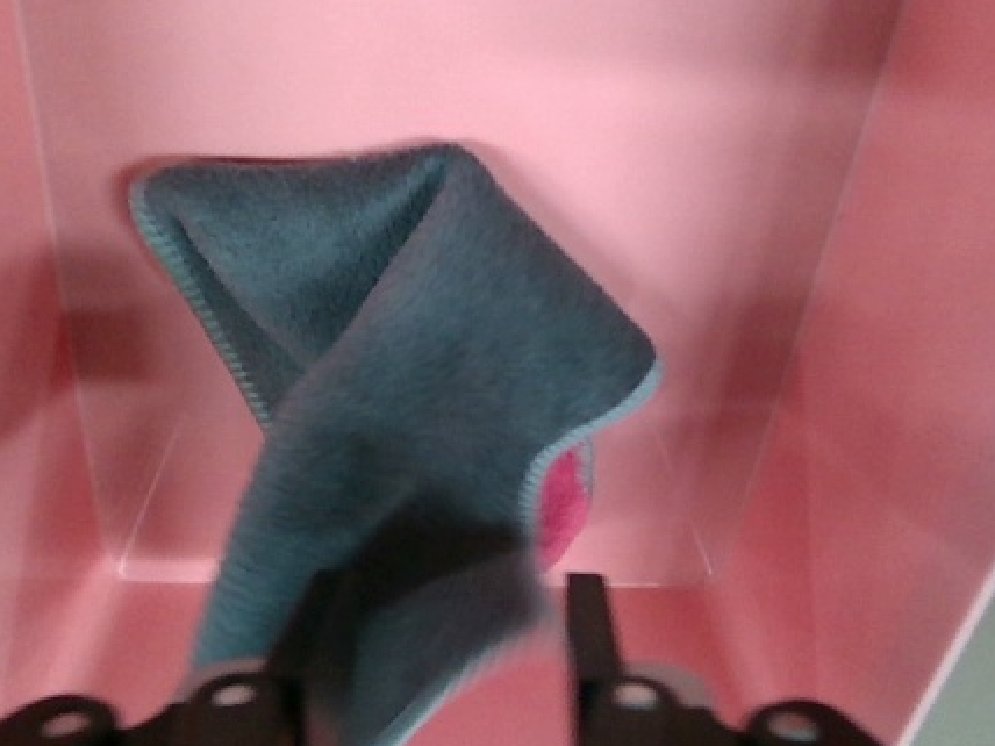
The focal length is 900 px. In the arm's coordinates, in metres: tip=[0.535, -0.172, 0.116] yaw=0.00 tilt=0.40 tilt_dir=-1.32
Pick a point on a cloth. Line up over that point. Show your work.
Cloth: at (396, 414)
Going straight down, the gripper lands at: (464, 626)
Offset right in the picture ~ -0.011 m
Offset up in the picture ~ 0.021 m
Picture right, in the arm's axes = (cos(yaw), sin(yaw)) = (cos(0.00), sin(0.00)) = (1.000, 0.000)
Picture up, in the arm's axes = (-sin(yaw), cos(yaw)) = (0.000, 1.000)
Move = offset right * picture right + offset up * picture up = -0.011 * (1.000, 0.000) + 0.021 * (0.000, 1.000) = (-0.011, 0.021) m
New position = tip + move = (0.535, -0.172) + (-0.011, 0.021) = (0.524, -0.151) m
Length of the move = sqrt((-0.011)**2 + 0.021**2) = 0.024 m
Lined up before moving (within 0.02 m)? 0.024 >= 0.02, so no
